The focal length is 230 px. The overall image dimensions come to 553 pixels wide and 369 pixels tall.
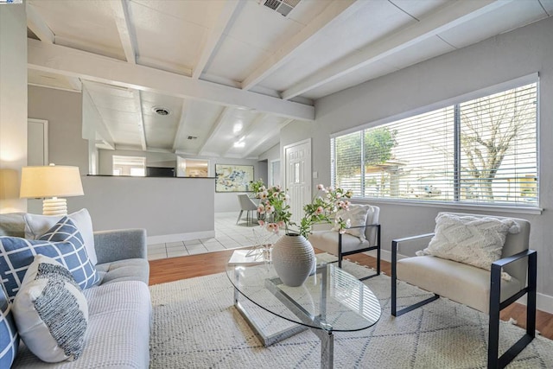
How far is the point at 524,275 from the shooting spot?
5.16 feet

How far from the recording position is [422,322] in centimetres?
171

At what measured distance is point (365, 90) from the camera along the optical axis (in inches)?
136

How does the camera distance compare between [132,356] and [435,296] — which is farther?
[435,296]

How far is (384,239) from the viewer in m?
3.16

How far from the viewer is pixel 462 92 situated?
2430 mm

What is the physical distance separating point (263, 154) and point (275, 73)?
5.13m

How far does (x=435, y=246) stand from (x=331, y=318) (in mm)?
1288

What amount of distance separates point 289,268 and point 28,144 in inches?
174

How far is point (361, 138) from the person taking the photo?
3590mm

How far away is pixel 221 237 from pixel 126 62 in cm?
314

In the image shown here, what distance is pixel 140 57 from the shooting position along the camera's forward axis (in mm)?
2943

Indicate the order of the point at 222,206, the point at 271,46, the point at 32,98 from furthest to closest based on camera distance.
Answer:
the point at 222,206, the point at 32,98, the point at 271,46

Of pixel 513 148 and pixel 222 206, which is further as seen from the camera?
pixel 222 206

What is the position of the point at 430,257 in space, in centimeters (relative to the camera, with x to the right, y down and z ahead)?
(125, 59, 188)

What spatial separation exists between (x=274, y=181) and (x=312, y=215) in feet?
21.5

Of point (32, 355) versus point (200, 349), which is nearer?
point (32, 355)

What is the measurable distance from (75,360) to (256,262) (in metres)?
1.28

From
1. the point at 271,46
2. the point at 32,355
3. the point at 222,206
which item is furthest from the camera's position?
the point at 222,206

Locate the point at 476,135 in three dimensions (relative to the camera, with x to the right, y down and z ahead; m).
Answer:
(2.04, -0.50, 2.37)

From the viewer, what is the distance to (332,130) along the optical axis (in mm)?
4066

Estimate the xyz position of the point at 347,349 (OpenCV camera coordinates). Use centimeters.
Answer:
(44, 103, 144)

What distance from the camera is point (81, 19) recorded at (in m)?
2.28
